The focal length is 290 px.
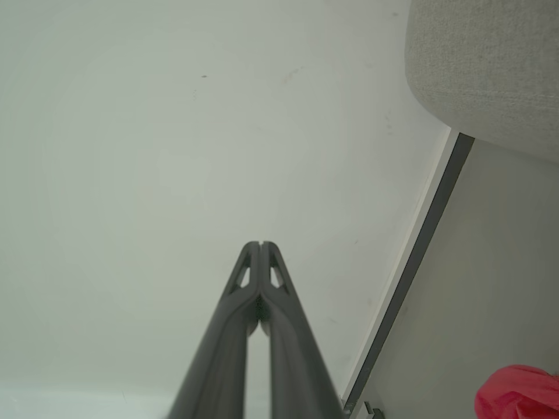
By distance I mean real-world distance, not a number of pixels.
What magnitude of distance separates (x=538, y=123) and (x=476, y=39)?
0.081 m

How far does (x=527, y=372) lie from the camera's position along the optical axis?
32.8 centimetres

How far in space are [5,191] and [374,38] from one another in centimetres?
85.1

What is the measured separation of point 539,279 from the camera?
479mm

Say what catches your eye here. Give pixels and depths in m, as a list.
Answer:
- seat [527,75]: 0.193 m
- clothing [527,393]: 0.296 m

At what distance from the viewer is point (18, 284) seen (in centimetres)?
68.8

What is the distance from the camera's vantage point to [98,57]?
524mm

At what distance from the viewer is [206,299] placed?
756mm

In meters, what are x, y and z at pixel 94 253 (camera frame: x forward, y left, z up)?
(0.676, 0.469, -0.110)

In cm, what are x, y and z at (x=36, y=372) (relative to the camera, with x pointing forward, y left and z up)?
(81.0, 79.8, -53.3)

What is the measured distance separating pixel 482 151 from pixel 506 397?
0.509 metres

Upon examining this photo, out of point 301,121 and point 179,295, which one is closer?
point 301,121

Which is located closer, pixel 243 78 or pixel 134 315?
pixel 243 78

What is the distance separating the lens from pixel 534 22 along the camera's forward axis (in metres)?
0.178

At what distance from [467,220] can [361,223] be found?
0.235 meters

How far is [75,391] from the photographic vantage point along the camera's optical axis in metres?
0.857

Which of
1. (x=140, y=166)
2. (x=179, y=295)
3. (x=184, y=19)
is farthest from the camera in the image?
(x=179, y=295)

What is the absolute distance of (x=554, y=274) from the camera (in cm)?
45.6
